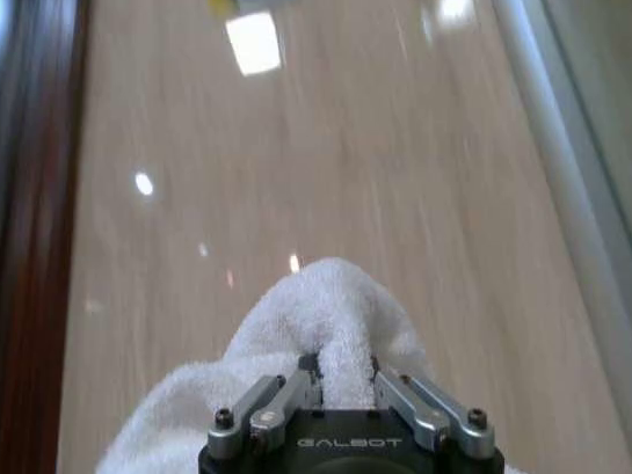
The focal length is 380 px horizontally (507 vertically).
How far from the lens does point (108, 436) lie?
360 millimetres

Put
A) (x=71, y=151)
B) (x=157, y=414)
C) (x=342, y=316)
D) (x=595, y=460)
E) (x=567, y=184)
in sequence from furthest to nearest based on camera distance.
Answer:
(x=71, y=151)
(x=567, y=184)
(x=595, y=460)
(x=342, y=316)
(x=157, y=414)

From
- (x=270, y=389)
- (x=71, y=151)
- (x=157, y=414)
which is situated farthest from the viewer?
(x=71, y=151)

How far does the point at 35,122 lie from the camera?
1.484 feet

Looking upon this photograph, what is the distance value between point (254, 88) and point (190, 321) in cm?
22.3

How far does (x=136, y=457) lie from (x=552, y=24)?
0.497m

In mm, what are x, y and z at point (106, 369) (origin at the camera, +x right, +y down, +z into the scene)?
(-210, 100, 380)

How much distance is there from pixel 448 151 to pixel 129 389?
381 millimetres

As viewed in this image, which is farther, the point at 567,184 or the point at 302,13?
the point at 302,13

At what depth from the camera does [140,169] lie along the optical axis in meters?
0.446

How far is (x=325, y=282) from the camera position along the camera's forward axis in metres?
0.216

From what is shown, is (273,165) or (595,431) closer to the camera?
(595,431)

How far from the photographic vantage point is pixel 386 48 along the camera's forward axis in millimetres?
470

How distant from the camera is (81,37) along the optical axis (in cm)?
49.1

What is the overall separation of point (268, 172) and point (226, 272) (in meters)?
0.098

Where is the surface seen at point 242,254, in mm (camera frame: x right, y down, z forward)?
(-76, 14, 403)

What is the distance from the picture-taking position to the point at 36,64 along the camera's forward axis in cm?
47.1

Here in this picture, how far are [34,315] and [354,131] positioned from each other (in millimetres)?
366

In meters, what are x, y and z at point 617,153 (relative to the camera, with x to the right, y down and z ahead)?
(0.293, -0.061, 0.364)

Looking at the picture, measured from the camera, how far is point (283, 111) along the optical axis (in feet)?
1.488

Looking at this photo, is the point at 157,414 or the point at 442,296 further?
the point at 442,296

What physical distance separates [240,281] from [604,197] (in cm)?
35.6

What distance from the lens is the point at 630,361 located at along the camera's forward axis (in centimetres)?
31.7
